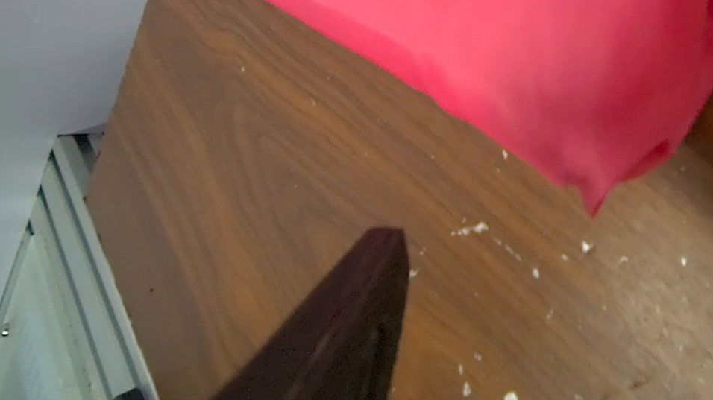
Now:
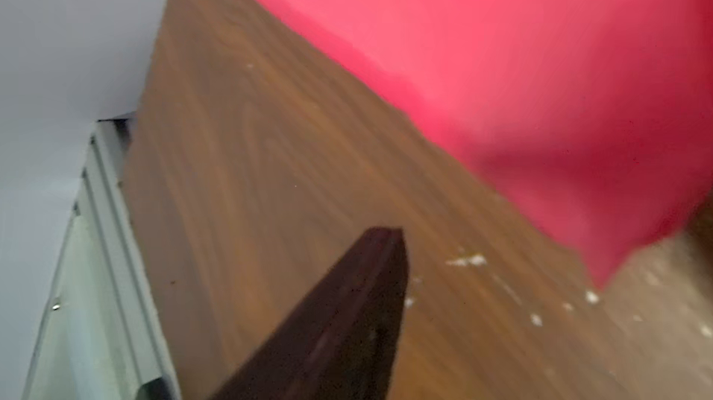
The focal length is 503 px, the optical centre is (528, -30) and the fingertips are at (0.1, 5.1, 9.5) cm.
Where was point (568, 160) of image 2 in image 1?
[572, 117]
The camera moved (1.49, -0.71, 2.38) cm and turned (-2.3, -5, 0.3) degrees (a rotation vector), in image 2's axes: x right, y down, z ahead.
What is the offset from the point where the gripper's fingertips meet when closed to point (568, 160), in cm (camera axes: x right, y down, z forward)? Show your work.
In image 1: (572, 117)
Lens distortion: small
Corrected for the turn = (572, 117) rotated by (2.3, 5, -0.3) degrees = (617, 97)
Disparity in y = 97 - 160 = -63 px
Pixels from centre = 97 - (-30) = 127 px
Depth = (focal length · move down - pixels from centre · move ahead) / disparity = (503 · (-0.71) - 127 · 2.38) / (-63) = (-357.13 - 302.26) / (-63) = -659.39 / (-63) = 10.5 cm
Right of the camera ≈ 0.8 cm
Down from the camera ≈ 3.7 cm
Offset = (right, down, depth) - fingertips = (0.8, 3.7, 10.5) - (0.1, 5.1, 9.5) = (0.7, -1.4, 1.0) cm
Would the fingertips close on that exact spot? maybe
